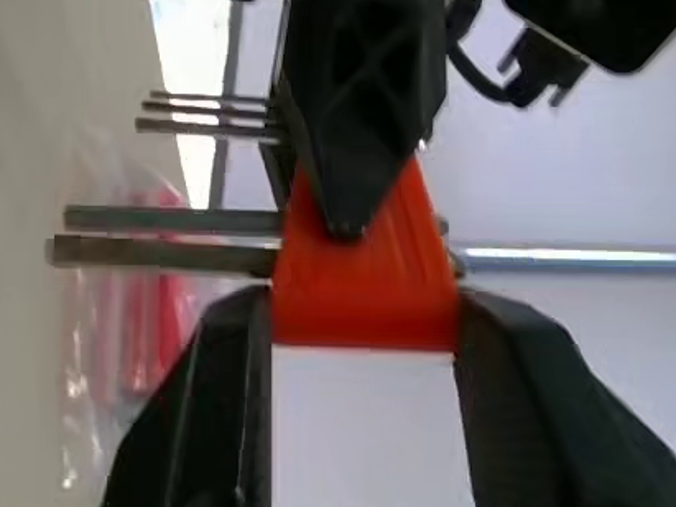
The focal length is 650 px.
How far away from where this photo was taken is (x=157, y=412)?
0.068 metres

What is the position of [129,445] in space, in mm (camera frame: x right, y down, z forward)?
(-22, 20, 66)

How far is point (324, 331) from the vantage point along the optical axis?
9.4 centimetres

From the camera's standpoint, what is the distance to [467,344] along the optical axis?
0.298ft

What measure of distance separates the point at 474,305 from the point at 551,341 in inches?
0.54

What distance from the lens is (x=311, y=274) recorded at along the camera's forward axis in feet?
0.316

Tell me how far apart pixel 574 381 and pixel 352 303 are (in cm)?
3.2

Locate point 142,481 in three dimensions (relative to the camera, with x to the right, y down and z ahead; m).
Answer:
(-0.019, 0.022, 0.061)

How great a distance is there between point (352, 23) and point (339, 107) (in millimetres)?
13

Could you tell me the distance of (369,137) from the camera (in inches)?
4.19

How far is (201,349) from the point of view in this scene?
0.244 feet

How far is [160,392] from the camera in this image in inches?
2.78

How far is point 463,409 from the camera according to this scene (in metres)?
0.093

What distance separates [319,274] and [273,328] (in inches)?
0.43

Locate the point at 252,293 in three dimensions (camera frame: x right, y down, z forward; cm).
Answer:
(-1.2, 0.6, 8.9)

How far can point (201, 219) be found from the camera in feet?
0.370

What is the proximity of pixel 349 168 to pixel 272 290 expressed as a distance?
0.073ft
